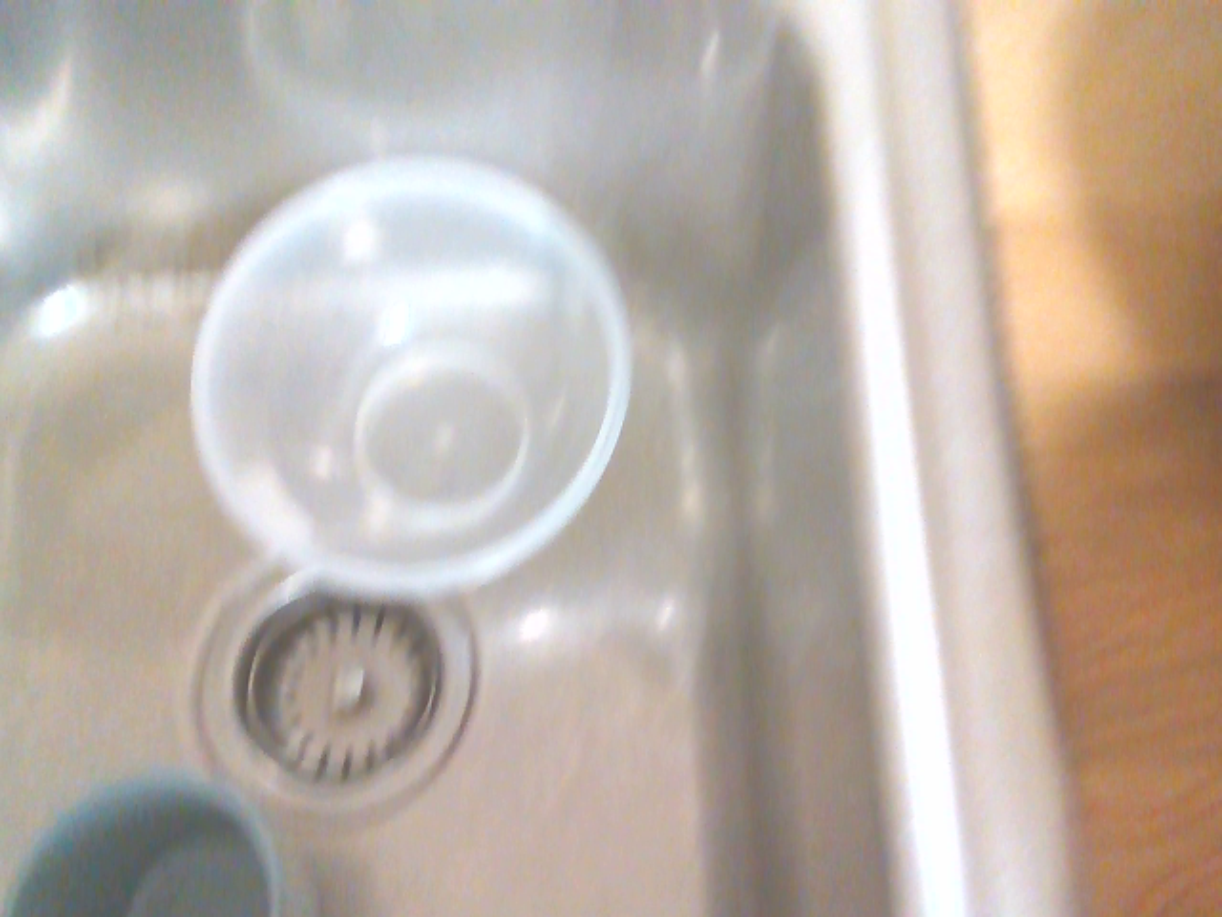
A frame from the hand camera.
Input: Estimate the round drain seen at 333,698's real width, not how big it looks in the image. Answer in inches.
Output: 4.4 in
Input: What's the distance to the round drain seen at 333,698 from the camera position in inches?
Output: 18.3 in
